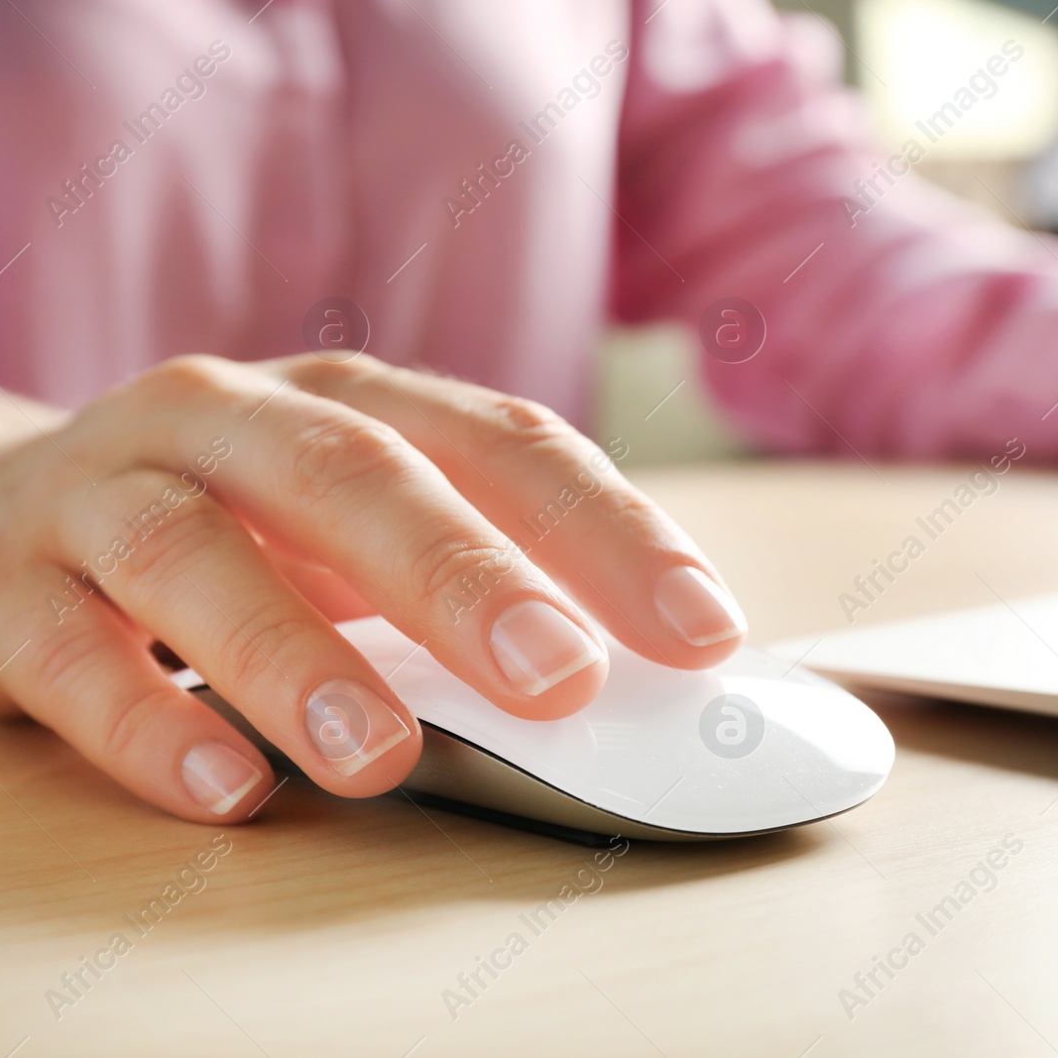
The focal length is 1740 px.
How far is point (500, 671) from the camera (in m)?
0.246
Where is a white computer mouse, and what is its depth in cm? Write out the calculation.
Location: (637, 745)
Opposite edges: (179, 681), (890, 764)
Apparent size = √((890 − 179)² + (764 − 681)²) = 716 px
Actual size ≈ 10.0 cm
Depth = focal length × actual size / apparent size = 1740 × 10.0 / 716 = 24.3 cm
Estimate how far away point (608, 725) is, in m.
0.246
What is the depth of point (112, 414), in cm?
30.7
